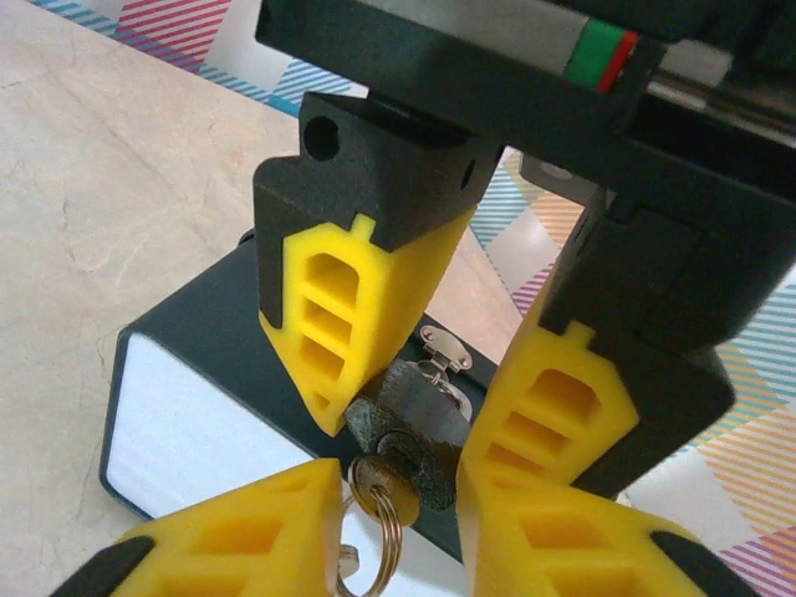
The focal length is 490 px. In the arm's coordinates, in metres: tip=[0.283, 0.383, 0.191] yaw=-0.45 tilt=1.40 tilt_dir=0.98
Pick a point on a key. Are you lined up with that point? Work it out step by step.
Key: at (368, 472)
Going straight down, the gripper lands at: (399, 484)
Error right in the image ≈ -0.004 m
Error up in the image ≈ 0.005 m
Image right, in the arm's axes = (cos(yaw), sin(yaw)) = (cos(-0.45), sin(-0.45)) = (0.900, -0.435)
Image up, in the arm's axes = (-sin(yaw), cos(yaw)) = (0.435, 0.900)
Move = error right × image right + error up × image up = -0.004 × (0.900, -0.435) + 0.005 × (0.435, 0.900) = (-0.001, 0.006) m
Target = tip + move = (0.283, 0.383) + (-0.001, 0.006) = (0.282, 0.389) m
Length of the move = √((-0.001)² + 0.006²) = 0.006 m
Lined up (within 0.02 m)? 0.006 < 0.02, so yes
